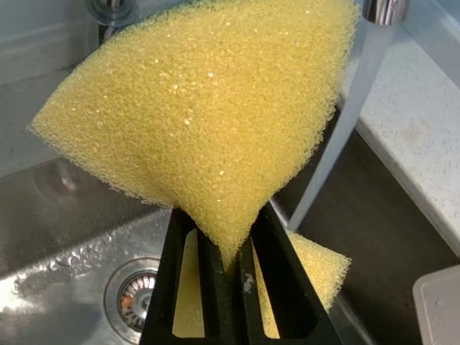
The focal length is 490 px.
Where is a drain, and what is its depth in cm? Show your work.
Location: (130, 286)
Edges: (117, 333), (137, 258)
Size in the image = √((137 - 117)² + (333 - 258)²) = 78 px
Physical size ≈ 9.2 cm
Distance = focal length × physical size / size in the image = 490 × 9.2 / 78 = 57.8 cm
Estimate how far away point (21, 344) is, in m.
0.516
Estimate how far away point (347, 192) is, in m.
0.523
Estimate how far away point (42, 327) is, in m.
0.528
